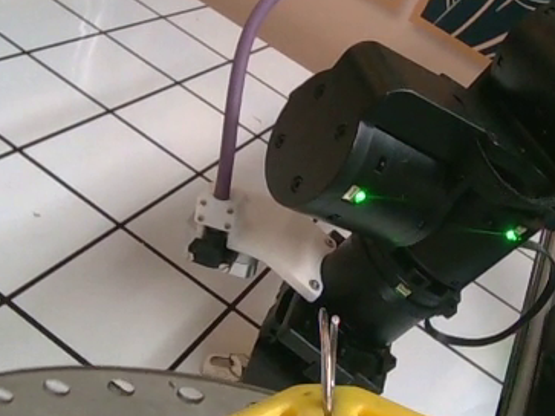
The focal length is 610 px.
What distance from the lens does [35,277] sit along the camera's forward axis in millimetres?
382

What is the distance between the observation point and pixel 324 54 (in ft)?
2.648

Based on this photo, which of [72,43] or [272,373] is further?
[72,43]

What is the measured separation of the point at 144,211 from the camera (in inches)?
18.14

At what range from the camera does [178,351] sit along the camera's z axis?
0.380m

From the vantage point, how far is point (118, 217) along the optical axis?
445 mm

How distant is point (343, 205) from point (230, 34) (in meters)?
0.578

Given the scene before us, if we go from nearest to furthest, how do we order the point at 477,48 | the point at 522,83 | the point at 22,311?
the point at 522,83
the point at 22,311
the point at 477,48

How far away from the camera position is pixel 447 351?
46.8 centimetres

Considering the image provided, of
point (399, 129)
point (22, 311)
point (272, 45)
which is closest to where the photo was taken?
point (399, 129)

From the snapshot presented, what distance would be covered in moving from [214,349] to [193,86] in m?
0.318

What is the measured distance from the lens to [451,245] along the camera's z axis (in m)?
0.247

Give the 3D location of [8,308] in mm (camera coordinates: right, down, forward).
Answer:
(-155, 58, 360)

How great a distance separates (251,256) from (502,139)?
0.446 feet

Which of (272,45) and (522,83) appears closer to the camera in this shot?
(522,83)

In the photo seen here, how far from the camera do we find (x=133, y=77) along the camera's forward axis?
592 millimetres

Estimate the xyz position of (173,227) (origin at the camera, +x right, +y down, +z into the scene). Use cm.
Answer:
(-7.7, 1.4, 46.0)

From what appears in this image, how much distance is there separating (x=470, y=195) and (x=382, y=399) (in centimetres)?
16.0

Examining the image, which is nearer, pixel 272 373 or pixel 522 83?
pixel 522 83

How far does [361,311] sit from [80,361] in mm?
171

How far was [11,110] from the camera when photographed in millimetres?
490

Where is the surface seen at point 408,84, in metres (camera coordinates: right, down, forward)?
(0.045, -0.042, 0.203)

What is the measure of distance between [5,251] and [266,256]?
189mm
